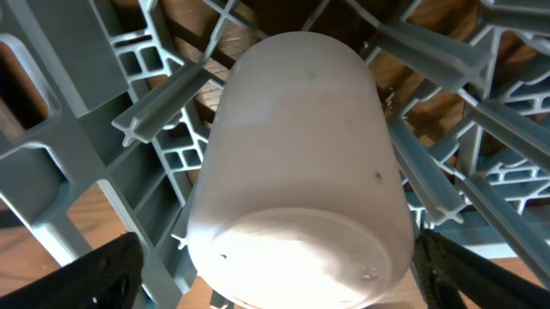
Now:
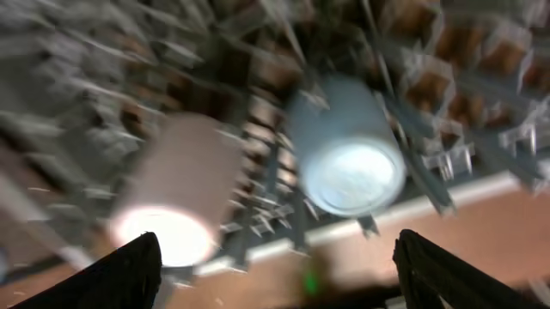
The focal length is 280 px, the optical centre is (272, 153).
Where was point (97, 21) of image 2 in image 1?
out of view
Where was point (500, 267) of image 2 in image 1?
out of view
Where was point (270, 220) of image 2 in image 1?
hidden
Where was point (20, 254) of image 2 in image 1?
out of view
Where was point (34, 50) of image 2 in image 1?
out of view
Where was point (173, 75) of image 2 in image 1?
out of view
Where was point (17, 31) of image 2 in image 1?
out of view
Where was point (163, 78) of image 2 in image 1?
out of view
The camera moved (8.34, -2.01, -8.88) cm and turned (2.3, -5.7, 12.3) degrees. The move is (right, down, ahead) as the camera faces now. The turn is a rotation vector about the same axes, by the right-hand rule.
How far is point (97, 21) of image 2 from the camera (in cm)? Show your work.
Match in image 1: out of view, so can't triangulate
Estimated depth ~ 20.8 cm
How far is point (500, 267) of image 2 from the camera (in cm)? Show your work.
Match in image 1: out of view, so can't triangulate
Estimated depth ~ 33.5 cm
